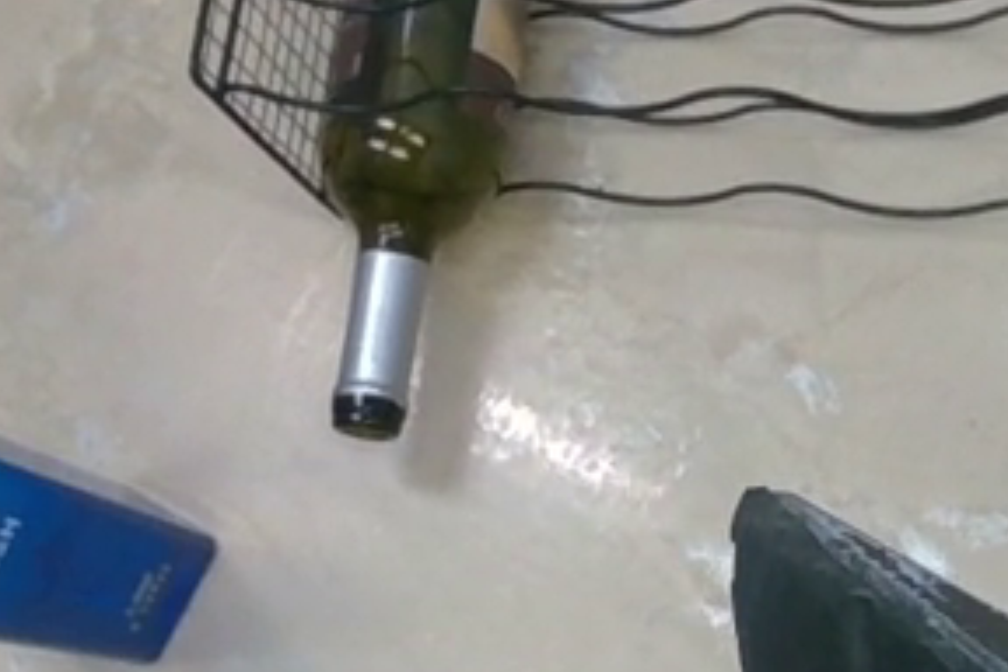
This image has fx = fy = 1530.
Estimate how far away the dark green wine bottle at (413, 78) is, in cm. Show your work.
True size ≈ 6.9 cm
Edges: (332, 67), (509, 93)
Size in the image = √((509 − 332)² + (93 − 67)²) = 179 px
Distance = focal length × true size / size in the image = 1530 × 6.9 / 179 = 59.0 cm
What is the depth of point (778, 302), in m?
0.587
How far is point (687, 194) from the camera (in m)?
0.610
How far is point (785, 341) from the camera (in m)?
0.582
